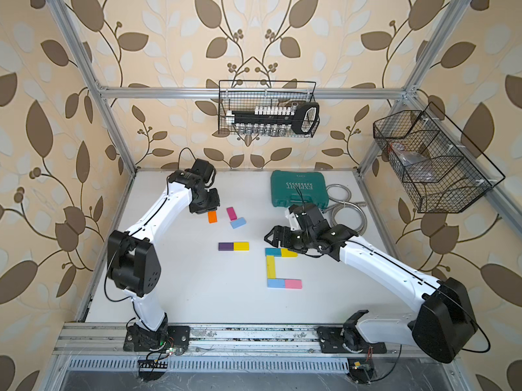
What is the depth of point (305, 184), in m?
1.094
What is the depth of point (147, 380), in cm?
68.7
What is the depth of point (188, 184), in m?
0.606
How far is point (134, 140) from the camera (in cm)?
114.2
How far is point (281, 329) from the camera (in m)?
0.773
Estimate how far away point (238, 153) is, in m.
1.197
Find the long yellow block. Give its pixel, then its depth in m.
(271, 259), 0.919 m
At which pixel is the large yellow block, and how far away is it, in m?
(242, 246), 0.946 m
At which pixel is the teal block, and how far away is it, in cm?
(268, 252), 95.4 cm
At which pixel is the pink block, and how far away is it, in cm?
(290, 283), 85.2 cm
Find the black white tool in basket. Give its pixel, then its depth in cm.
(303, 117), 85.2 cm
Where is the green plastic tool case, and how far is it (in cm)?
(289, 188), 109.0 cm
